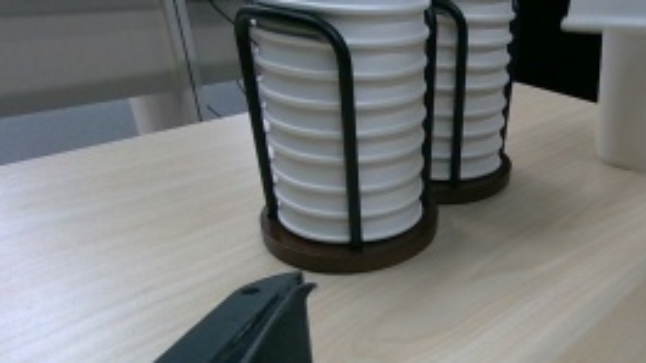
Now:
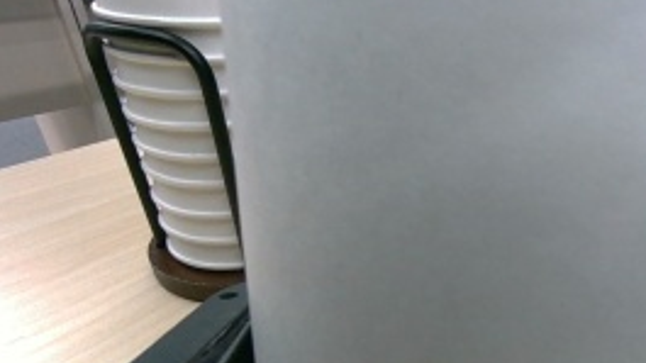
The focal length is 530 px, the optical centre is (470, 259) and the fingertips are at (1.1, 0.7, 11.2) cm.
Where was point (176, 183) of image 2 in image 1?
[300, 157]
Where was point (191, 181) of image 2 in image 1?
[314, 156]
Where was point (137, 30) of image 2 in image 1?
[287, 13]
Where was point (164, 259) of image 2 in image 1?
[275, 228]
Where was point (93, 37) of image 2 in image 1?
[244, 18]
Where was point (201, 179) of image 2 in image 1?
[323, 154]
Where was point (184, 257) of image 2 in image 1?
[294, 227]
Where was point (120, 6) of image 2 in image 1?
out of view
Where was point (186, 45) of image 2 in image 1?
[330, 28]
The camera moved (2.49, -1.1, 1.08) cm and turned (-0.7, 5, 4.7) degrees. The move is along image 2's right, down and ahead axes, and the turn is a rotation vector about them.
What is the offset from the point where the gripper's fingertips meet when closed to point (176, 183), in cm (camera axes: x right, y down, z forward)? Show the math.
In image 1: (300, 157)
Lens distortion: small
Corrected for the turn = (300, 157) rotated by (0.7, -5, -4.7) degrees = (238, 163)
Parallax in x = 238 - 176 = 62 px
Pixels from centre = 238 - 470 = -232 px
Depth = (focal length × move right - pixels from centre × move ahead) / parallax = (530 × 2.49 - (-232) × 1.08) / 62 = (1319.7 - (-250.56)) / 62 = 1570.26 / 62 = 25.3 cm
Right of the camera = (x - centre x) × depth / focal length = (176 - 470) × 25.3 / 530 = -14.0 cm
Down from the camera = (y - centre y) × depth / focal length = (183 - 259) × 25.3 / 530 = -3.6 cm
From the fingertips = (right, down, depth) - fingertips = (-14.0, -3.6, 25.3) - (1.1, 0.7, 11.2) = (-15.1, -4.3, 14.1) cm
Would the fingertips close on that exact spot? no
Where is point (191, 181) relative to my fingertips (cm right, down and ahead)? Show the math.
In image 1: (314, 156)
Lens distortion: small
Corrected for the turn = (314, 156) rotated by (0.7, -5, -4.7) degrees = (253, 161)
Parallax in x = 253 - 191 = 62 px
Pixels from centre = 253 - 470 = -217 px
Depth = (focal length × move right - pixels from centre × move ahead) / parallax = (530 × 2.49 - (-217) × 1.08) / 62 = (1319.7 - (-234.36)) / 62 = 1554.06 / 62 = 25.1 cm
Right of the camera = (x - centre x) × depth / focal length = (191 - 470) × 25.1 / 530 = -13.2 cm
Down from the camera = (y - centre y) × depth / focal length = (181 - 259) × 25.1 / 530 = -3.7 cm
From the fingertips = (right, down, depth) - fingertips = (-13.2, -3.7, 25.1) - (1.1, 0.7, 11.2) = (-14.3, -4.4, 13.9) cm
Would the fingertips close on that exact spot? no
